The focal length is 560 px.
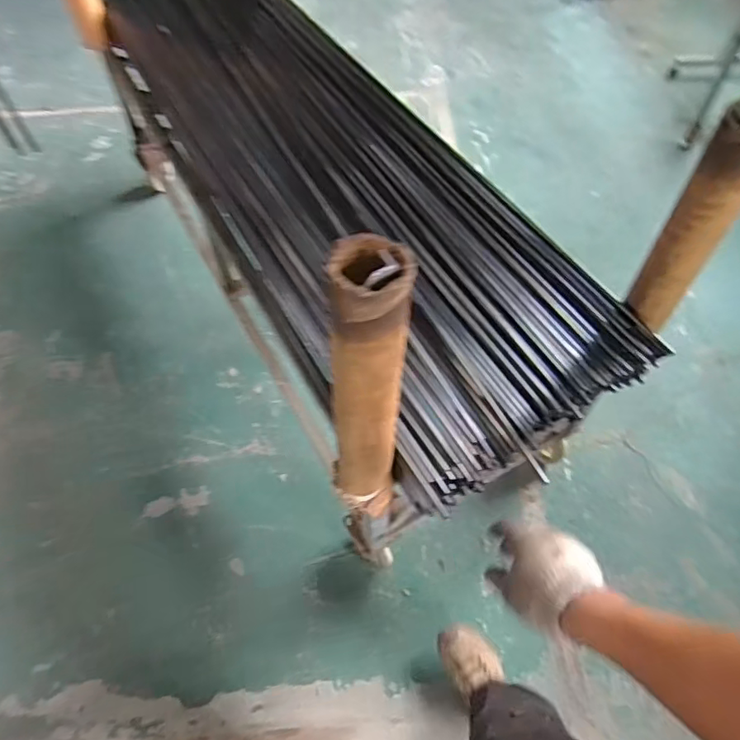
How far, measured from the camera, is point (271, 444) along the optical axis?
1586mm

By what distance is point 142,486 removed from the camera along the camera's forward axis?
5.062ft

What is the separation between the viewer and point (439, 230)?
3.851 ft

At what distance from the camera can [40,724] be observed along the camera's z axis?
122.7cm

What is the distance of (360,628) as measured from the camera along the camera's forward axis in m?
1.347

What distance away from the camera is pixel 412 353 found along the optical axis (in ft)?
3.164

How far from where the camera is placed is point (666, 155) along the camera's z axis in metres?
2.177

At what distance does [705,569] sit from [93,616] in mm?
1530

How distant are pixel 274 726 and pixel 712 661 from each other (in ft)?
3.665

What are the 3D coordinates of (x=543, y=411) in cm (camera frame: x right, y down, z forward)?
(28.8, 6.9, 92.2)

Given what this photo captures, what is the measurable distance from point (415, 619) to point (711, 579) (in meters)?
0.751

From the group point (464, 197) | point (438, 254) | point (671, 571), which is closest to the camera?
point (438, 254)

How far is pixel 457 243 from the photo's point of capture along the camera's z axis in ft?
3.785

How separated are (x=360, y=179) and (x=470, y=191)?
0.250 m

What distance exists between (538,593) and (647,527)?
109.8cm

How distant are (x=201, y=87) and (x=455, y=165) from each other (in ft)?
2.407

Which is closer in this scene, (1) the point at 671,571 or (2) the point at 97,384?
(1) the point at 671,571

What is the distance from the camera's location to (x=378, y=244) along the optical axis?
1.865 feet

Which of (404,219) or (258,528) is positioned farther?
(258,528)

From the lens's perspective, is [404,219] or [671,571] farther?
[671,571]

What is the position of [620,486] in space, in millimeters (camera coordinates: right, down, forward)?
(692, 323, 1537)

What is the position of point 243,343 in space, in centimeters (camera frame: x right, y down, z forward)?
(-40.8, -8.6, 179.4)

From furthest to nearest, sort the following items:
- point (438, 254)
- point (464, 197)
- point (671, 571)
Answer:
1. point (671, 571)
2. point (464, 197)
3. point (438, 254)
